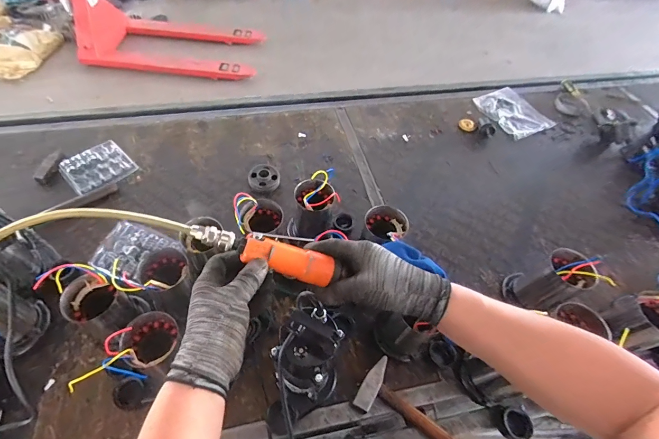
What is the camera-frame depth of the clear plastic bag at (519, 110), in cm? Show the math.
Opposite edges: (472, 99), (555, 124)
Physical span parallel to the image plane: about 32.3 cm
Span in the image = sqrt((555 - 472)^2 + (124 - 99)^2) = 87 px
Focal length: about 340 px
Distance from the camera = focal length * physical span / span in the image = 340 * 32.3 / 87 = 126.2 cm
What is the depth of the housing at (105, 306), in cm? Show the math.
Opposite edges: (59, 302), (150, 309)
Physical span parallel to the image plane: about 18.4 cm
Span in the image = sqrt((150 - 59)^2 + (309 - 302)^2) = 91 px
Distance from the camera = focal length * physical span / span in the image = 340 * 18.4 / 91 = 68.7 cm
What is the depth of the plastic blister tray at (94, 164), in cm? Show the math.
Opposite edges: (66, 181), (127, 155)
Physical span parallel to the image plane: about 19.3 cm
Span in the image = sqrt((127 - 66)^2 + (181 - 155)^2) = 66 px
Distance from the camera = focal length * physical span / span in the image = 340 * 19.3 / 66 = 99.4 cm
